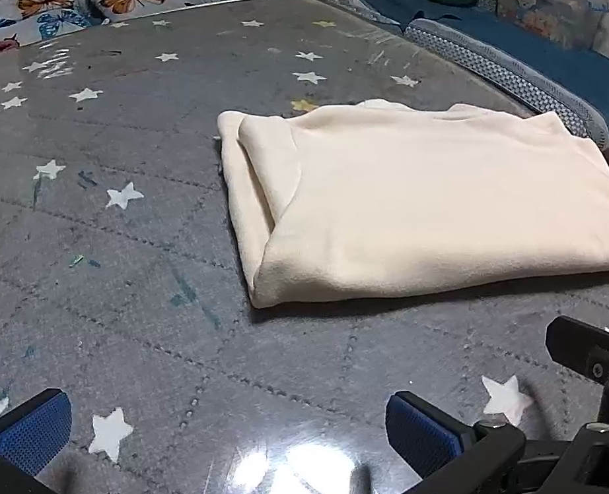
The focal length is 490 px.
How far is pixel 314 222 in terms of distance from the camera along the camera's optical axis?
22.1cm

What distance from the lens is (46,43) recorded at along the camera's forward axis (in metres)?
0.483

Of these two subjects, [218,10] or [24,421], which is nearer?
[24,421]

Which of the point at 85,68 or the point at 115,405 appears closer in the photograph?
the point at 115,405

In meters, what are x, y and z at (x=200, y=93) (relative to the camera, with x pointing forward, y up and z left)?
(0.375, 0.125, 0.081)

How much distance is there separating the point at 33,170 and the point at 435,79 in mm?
354

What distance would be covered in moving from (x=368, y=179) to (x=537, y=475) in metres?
0.186

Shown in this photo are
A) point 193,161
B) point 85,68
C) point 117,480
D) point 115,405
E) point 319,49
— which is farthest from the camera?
point 319,49

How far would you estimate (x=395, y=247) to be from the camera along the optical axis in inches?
8.56

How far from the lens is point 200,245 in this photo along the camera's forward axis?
0.242 meters

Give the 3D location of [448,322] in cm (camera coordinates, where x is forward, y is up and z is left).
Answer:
(21.7, -3.4, -6.7)

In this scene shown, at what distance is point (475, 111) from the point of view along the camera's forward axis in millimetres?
329

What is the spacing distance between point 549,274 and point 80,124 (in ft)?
1.088

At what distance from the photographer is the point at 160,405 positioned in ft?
0.573

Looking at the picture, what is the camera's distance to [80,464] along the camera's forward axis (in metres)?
0.151

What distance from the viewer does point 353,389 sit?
188mm

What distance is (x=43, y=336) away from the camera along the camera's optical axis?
191 millimetres

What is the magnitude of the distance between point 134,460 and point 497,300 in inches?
7.15

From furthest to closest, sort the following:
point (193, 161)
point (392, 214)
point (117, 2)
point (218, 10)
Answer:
point (117, 2), point (218, 10), point (193, 161), point (392, 214)

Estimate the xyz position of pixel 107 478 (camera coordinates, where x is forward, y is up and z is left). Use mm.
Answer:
(149, -83, 68)

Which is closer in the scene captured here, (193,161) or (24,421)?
(24,421)

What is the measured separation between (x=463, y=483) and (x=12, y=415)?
102mm

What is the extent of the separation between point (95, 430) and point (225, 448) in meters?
0.051
